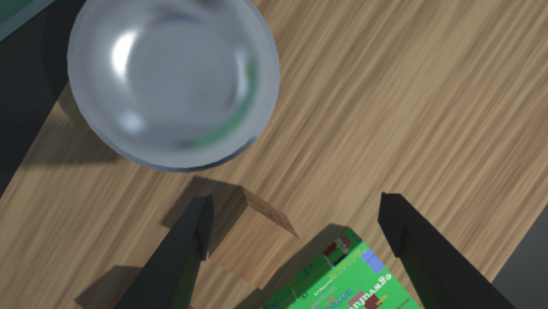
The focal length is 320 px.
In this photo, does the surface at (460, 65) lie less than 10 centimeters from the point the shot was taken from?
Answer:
No.
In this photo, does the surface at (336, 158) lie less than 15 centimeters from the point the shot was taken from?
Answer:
No.
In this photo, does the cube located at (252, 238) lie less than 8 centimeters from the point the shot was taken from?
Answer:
No.
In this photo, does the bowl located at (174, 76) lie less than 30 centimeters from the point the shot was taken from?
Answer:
Yes.
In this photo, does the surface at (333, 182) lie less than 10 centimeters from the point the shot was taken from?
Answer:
No.
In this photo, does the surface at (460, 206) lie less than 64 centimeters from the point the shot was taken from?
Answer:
Yes.
